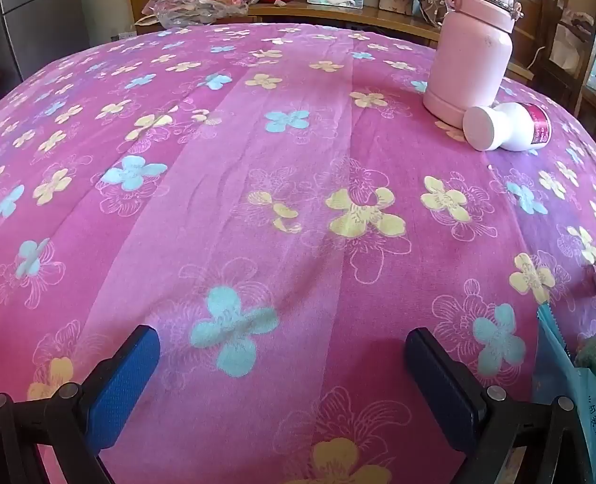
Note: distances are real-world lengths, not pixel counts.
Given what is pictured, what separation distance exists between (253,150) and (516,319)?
0.623 feet

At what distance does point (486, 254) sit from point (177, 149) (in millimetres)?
210

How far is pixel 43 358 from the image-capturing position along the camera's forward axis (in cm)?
9.2

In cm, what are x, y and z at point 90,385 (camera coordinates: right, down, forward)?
(-6.1, 4.2, 6.2)

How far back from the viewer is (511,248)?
147 mm

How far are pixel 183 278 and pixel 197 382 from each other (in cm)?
4.9

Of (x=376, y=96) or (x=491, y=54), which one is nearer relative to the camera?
(x=491, y=54)

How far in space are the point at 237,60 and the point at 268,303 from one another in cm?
32.2

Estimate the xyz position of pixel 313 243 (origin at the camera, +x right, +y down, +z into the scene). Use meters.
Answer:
(0.007, 0.001, 0.141)

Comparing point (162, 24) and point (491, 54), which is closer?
point (491, 54)

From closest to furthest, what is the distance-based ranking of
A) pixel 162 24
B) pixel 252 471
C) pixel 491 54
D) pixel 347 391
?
pixel 252 471, pixel 347 391, pixel 491 54, pixel 162 24

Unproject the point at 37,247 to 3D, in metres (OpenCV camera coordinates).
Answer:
(-0.166, 0.002, 0.130)

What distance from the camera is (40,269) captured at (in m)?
0.12

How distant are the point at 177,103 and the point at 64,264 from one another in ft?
0.58

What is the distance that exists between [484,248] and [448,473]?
0.12 metres

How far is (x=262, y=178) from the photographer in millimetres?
169

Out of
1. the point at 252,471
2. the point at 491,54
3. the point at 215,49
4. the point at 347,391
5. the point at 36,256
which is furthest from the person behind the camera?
the point at 215,49

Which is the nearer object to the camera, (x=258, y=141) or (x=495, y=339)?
(x=495, y=339)

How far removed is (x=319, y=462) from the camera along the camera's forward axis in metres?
0.08

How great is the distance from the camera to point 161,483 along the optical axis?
71 millimetres

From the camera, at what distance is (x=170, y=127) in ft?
0.67

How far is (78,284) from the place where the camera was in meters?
0.12

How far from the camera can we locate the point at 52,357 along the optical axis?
9.4cm
